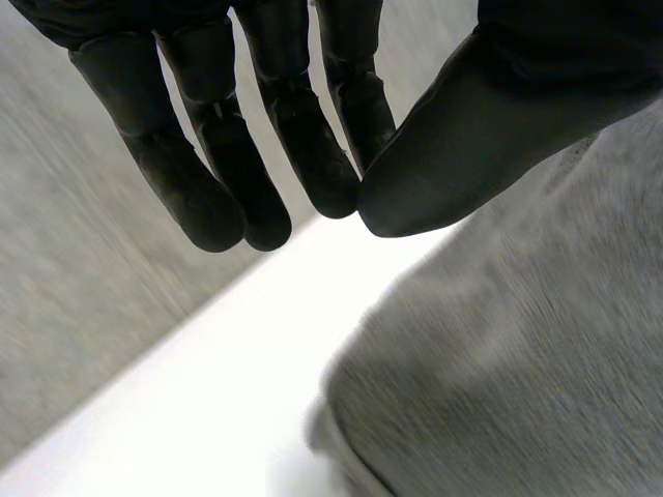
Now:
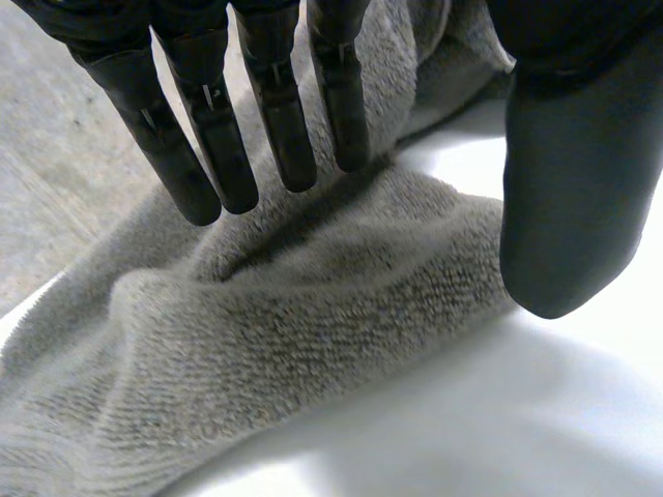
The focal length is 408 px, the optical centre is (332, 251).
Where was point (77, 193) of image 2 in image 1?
[173, 270]
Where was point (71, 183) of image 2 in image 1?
[169, 261]
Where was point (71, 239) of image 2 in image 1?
[164, 316]
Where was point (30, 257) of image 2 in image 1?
[125, 334]
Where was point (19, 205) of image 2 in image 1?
[121, 283]
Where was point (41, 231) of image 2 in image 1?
[138, 308]
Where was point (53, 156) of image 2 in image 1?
[155, 235]
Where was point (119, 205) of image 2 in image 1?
[210, 282]
